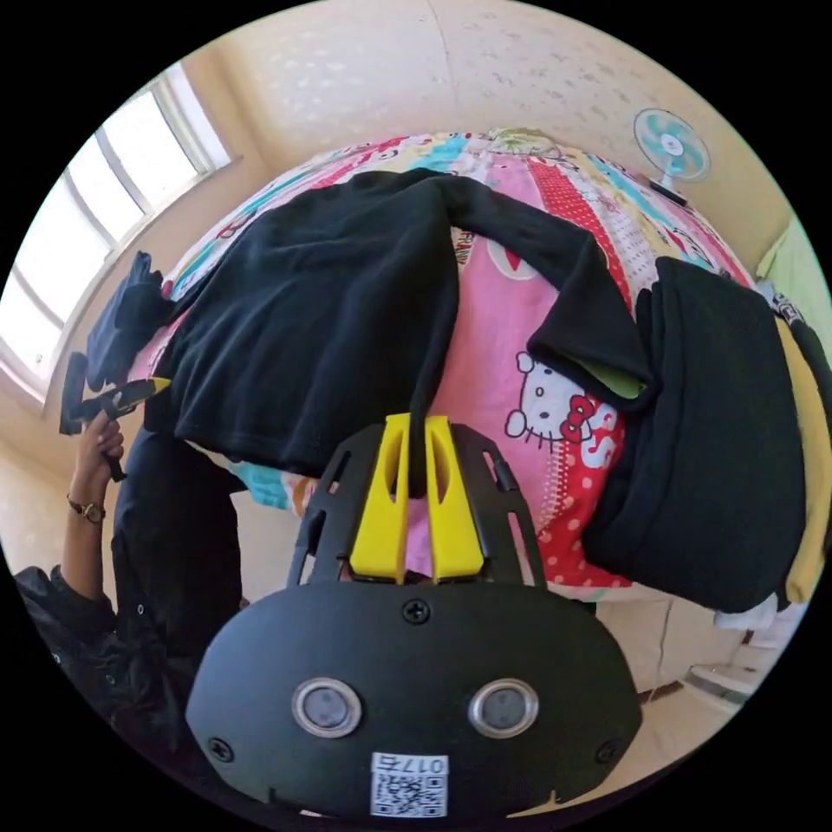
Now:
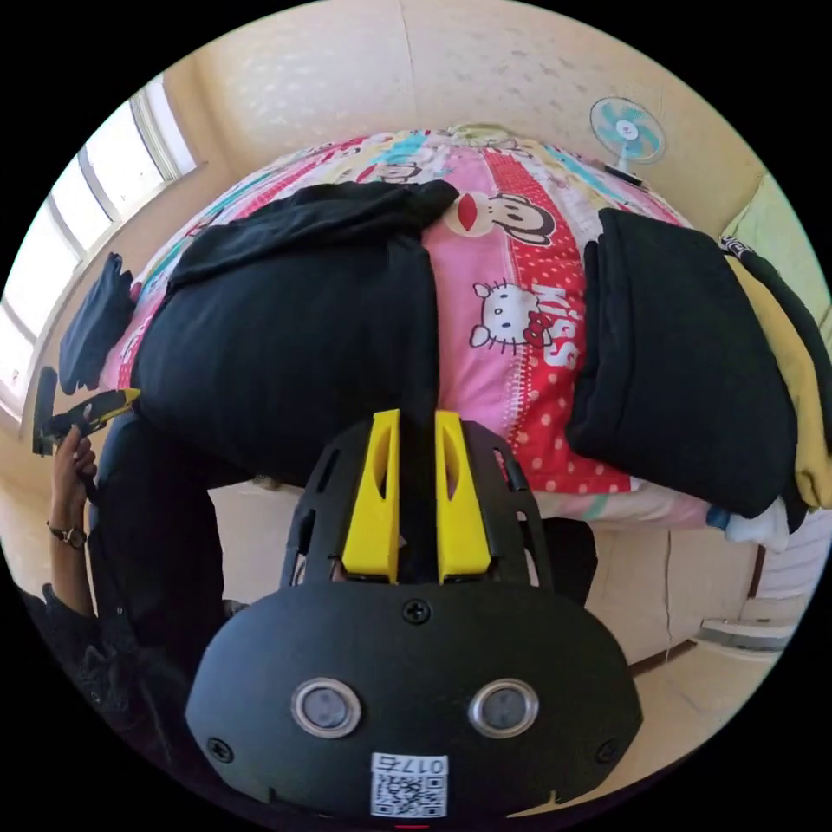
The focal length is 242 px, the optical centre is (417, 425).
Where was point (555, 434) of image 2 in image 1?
[576, 537]
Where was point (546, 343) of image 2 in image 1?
[585, 437]
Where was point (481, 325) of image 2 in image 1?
[519, 410]
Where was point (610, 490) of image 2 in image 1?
[613, 584]
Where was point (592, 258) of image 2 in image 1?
[645, 313]
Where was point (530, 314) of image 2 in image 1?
[572, 399]
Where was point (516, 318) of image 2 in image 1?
[557, 405]
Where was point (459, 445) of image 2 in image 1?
moved
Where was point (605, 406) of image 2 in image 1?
[626, 532]
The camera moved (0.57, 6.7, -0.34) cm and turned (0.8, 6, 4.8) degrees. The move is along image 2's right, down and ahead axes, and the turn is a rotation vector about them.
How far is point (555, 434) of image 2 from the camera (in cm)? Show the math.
In image 1: (576, 537)
Lens distortion: too large to triangulate
Depth by eye: about 15.9 cm
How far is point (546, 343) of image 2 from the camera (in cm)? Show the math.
In image 1: (585, 437)
Lens distortion: too large to triangulate
Depth by eye: about 17.3 cm
